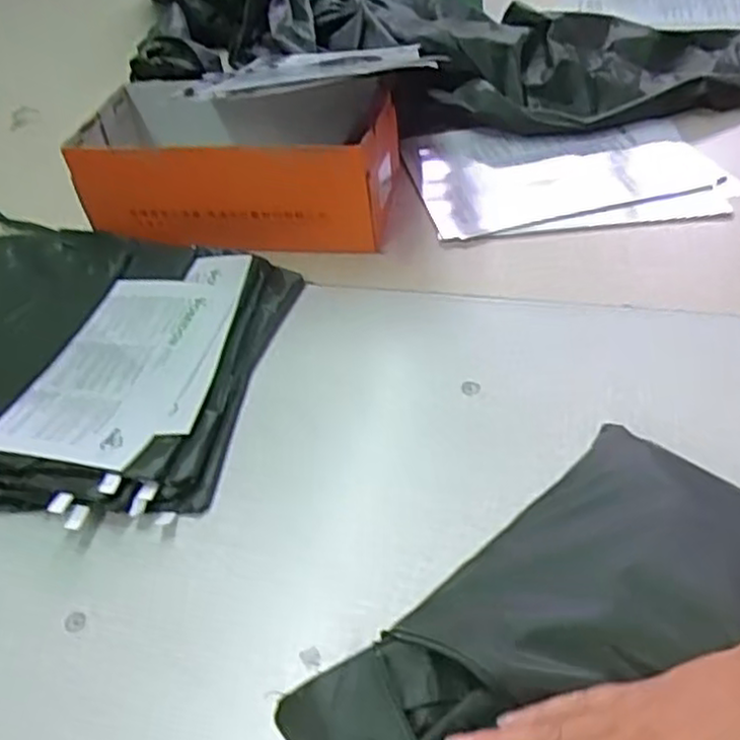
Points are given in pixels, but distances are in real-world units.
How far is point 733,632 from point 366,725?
18.2cm

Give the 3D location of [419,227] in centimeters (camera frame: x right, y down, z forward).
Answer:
(5.1, -14.7, 76.7)

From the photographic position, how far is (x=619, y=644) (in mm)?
359

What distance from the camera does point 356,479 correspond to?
1.785 ft

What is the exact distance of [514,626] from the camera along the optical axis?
0.369 m

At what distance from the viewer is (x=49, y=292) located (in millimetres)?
754

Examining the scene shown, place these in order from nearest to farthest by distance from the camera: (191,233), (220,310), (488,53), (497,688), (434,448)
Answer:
1. (497,688)
2. (434,448)
3. (220,310)
4. (191,233)
5. (488,53)

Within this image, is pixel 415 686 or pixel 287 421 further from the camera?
pixel 287 421

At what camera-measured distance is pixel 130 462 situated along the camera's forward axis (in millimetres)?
543

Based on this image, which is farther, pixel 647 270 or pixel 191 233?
pixel 191 233

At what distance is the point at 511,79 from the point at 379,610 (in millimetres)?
677

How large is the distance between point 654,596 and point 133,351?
0.449 meters

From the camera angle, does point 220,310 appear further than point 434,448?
Yes

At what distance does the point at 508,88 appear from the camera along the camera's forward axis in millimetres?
883

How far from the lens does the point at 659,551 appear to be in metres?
0.388

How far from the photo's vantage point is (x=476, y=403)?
22.82 inches

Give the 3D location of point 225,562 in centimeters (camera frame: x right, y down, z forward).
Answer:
(-9.7, 12.9, 49.8)

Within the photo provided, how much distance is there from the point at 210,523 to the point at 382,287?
28.5 centimetres

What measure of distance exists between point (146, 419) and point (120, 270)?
21.1cm

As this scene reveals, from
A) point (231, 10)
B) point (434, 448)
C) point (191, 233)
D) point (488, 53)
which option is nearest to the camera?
point (434, 448)

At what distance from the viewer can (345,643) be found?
44.7 cm

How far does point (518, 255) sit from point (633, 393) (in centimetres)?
20.2

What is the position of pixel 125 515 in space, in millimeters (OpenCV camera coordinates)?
(-175, 104, 529)
